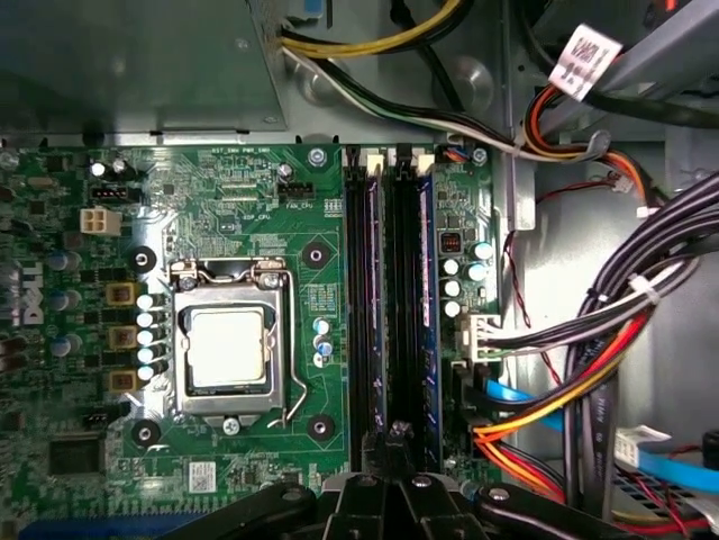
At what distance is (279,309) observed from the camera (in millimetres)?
190

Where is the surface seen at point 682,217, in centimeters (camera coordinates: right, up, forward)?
(10.8, 1.9, 14.6)

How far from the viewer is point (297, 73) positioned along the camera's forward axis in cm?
20.6

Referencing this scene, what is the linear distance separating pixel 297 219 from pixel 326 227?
0.044ft

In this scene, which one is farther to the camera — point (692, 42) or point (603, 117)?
point (603, 117)

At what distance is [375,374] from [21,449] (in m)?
0.155

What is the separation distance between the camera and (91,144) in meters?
0.199

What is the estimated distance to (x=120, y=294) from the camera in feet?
0.609

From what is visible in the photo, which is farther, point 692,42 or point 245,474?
point 245,474

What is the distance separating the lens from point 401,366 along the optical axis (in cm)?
19.5

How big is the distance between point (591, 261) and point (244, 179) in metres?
0.172

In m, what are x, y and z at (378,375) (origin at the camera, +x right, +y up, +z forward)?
(0.009, -0.042, 0.191)

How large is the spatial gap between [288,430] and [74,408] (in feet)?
0.302

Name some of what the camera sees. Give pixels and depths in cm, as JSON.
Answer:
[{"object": "green motherboard", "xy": [226, 215], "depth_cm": 19.5}, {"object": "CPU socket", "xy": [227, 350], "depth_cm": 18.9}]

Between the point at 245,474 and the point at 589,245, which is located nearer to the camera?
the point at 245,474

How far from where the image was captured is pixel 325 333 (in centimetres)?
19.4

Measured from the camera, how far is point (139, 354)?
0.184m

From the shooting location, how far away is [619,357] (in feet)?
0.489
